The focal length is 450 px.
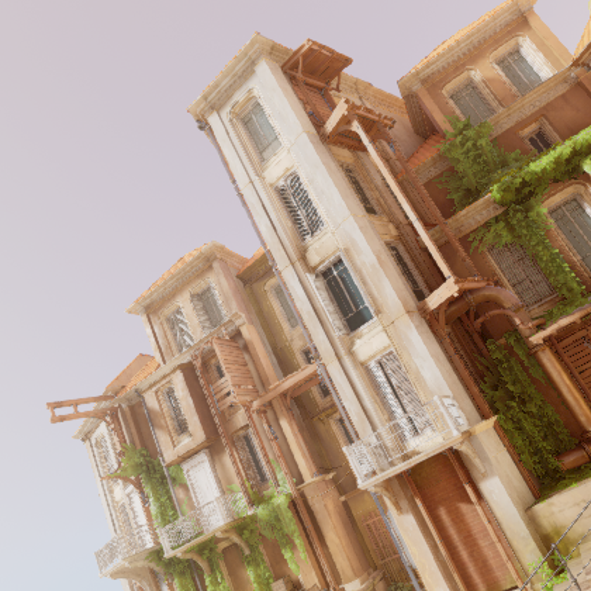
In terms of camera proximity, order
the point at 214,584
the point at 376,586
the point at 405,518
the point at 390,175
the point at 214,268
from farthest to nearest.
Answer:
the point at 214,268 → the point at 214,584 → the point at 376,586 → the point at 390,175 → the point at 405,518

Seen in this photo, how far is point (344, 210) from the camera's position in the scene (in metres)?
15.3

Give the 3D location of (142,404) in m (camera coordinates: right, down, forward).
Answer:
(-7.76, 5.71, 23.58)

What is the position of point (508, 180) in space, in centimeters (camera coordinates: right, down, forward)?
(711, -376, 1482)

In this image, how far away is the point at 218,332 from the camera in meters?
22.0

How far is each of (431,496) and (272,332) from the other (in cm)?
1245

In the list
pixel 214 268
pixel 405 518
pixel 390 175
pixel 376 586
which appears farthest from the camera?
pixel 214 268

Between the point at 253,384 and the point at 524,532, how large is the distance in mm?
12926

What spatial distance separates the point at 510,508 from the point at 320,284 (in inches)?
354

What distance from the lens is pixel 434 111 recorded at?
19720mm

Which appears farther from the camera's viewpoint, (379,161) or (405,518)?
(379,161)

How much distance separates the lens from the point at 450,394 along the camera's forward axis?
12.2 metres

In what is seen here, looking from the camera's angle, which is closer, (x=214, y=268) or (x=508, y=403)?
(x=508, y=403)

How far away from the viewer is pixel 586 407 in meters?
11.9

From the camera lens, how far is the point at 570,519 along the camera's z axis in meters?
10.1

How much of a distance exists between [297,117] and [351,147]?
241 centimetres

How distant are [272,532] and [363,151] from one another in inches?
636

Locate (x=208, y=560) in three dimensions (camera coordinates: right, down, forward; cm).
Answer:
(-388, 1195, 1949)

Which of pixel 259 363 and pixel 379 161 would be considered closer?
pixel 379 161

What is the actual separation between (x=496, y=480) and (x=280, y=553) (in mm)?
11213

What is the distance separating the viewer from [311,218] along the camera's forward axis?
16.5m

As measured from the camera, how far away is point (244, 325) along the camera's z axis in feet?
70.2

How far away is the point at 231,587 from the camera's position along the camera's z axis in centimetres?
1900
